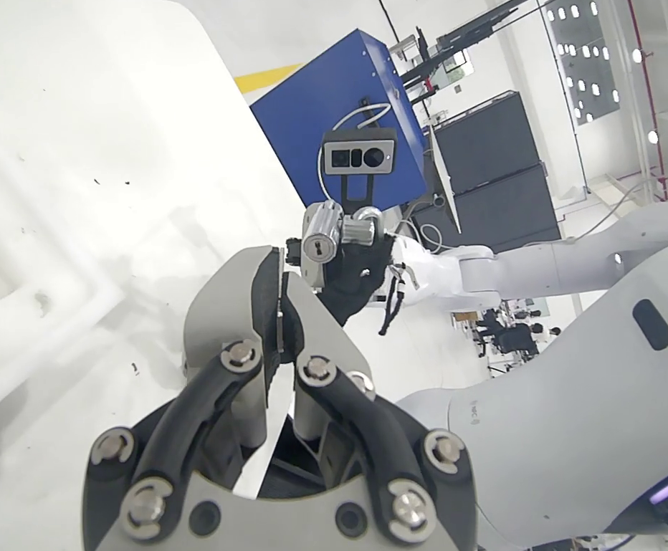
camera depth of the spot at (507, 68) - 5628 millimetres.
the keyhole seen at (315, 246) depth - 189 millimetres.
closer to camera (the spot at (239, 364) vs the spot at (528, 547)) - The spot at (239, 364).
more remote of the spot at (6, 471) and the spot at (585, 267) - The spot at (585, 267).
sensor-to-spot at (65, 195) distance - 276 millimetres.
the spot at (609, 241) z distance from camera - 540 millimetres.
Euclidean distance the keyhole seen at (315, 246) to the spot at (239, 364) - 112 millimetres.
